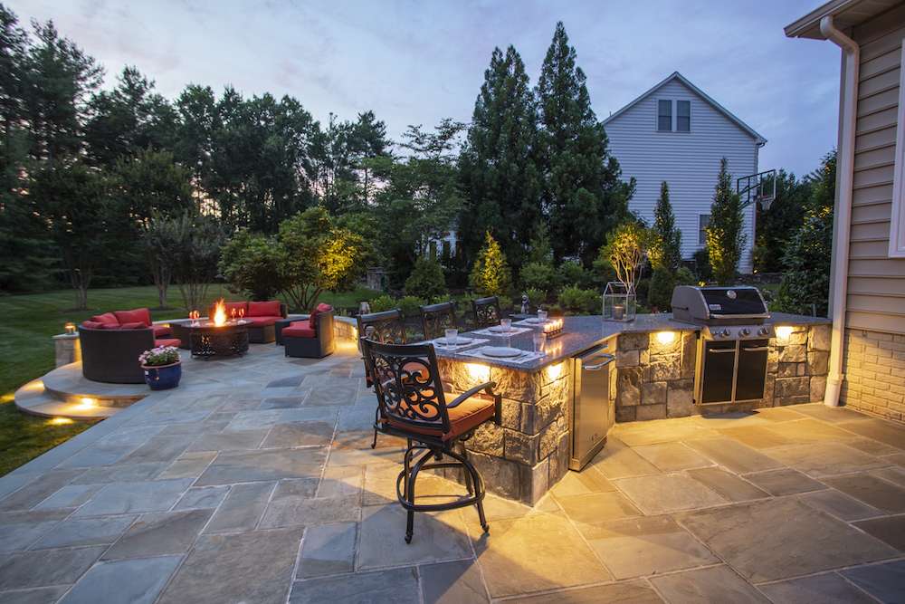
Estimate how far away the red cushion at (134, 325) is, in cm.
594.5
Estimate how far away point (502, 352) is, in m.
2.76
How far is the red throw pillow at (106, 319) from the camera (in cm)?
603.5
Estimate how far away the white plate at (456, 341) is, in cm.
323.6
